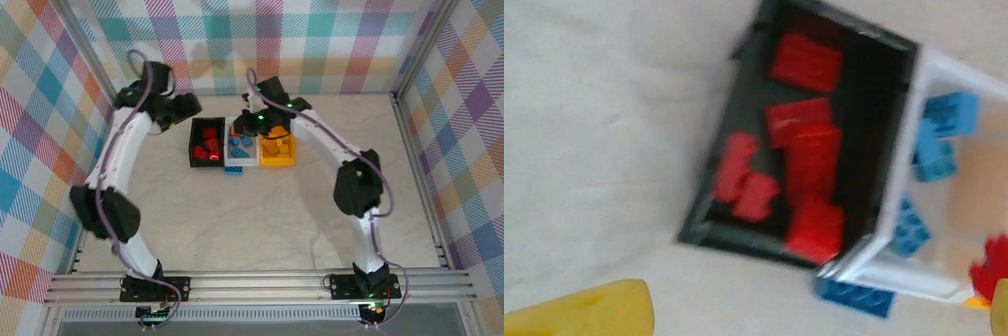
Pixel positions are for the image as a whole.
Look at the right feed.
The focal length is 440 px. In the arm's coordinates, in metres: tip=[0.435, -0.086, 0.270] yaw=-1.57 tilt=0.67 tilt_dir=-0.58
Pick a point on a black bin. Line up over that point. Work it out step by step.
Black bin: pixel (881, 114)
Spot straight below the gripper: (694, 222)
Error right in the image ≈ 0.132 m
Error up in the image ≈ 0.073 m
Image right, in the arm's axes = (cos(yaw), sin(yaw)) = (cos(-1.57), sin(-1.57)) = (0.001, -1.000)
Image up, in the arm's axes = (-sin(yaw), cos(yaw)) = (1.000, 0.001)
Move = error right · image right + error up · image up = 0.132 · (0.001, -1.000) + 0.073 · (1.000, 0.001) = (0.073, -0.132) m
Goal = tip + move = (0.435, -0.086) + (0.073, -0.132) = (0.508, -0.218) m
Length of the move = √(0.073² + (-0.132)²) = 0.151 m
Lined up before moving (within 0.02 m)? 0.151 ≥ 0.02, so no
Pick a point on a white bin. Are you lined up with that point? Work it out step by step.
White bin: pixel (986, 192)
Spot straight below the gripper: (694, 222)
Error right in the image ≈ 0.239 m
Error up in the image ≈ 0.013 m
Image right, in the arm's axes = (cos(yaw), sin(yaw)) = (cos(-1.57), sin(-1.57)) = (0.001, -1.000)
Image up, in the arm's axes = (-sin(yaw), cos(yaw)) = (1.000, 0.001)
Move = error right · image right + error up · image up = 0.239 · (0.001, -1.000) + 0.013 · (1.000, 0.001) = (0.013, -0.239) m
Goal = tip + move = (0.435, -0.086) + (0.013, -0.239) = (0.448, -0.325) m
Length of the move = √(0.013² + (-0.239)²) = 0.239 m
Lined up (within 0.02 m)? 0.239 ≥ 0.02, so no
